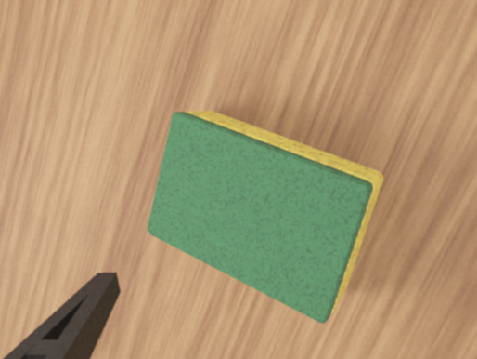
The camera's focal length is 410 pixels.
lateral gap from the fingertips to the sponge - Left: 19 millimeters
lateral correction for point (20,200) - Left: 175 millimeters
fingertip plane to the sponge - 51 millimeters
